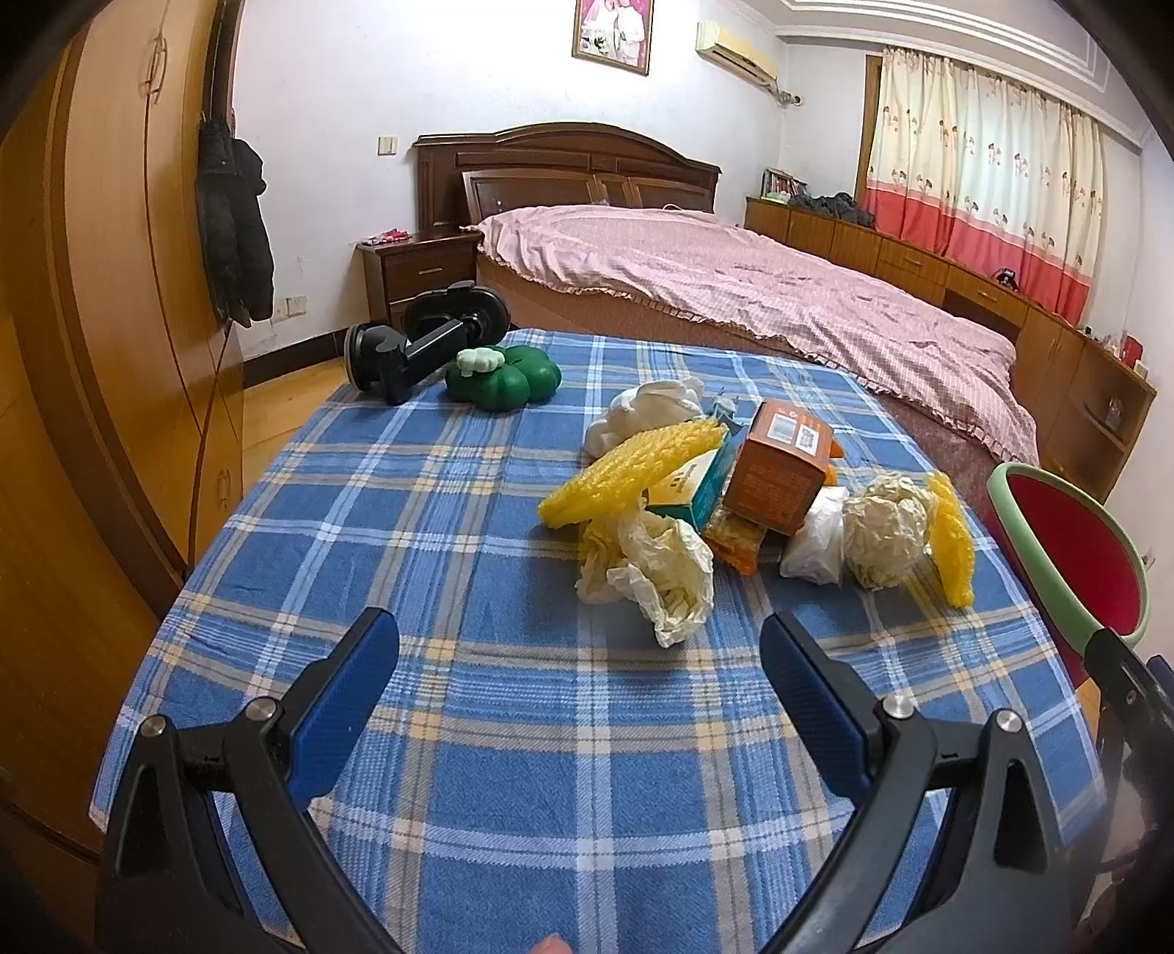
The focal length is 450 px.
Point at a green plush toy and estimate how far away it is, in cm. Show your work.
Pixel: (527, 376)
Endpoints: (445, 380), (561, 376)
Size in pixels = √((561 - 445)² + (380 - 376)²) = 116 px
Real size ≈ 9.5 cm
Distance from the camera = focal length × real size / size in pixels = 450 × 9.5 / 116 = 36.9 cm
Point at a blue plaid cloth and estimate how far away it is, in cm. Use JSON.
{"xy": [544, 773], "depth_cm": 14.3}
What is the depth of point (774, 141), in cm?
267.3
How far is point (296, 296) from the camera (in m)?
1.538
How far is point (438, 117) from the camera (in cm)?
144.1
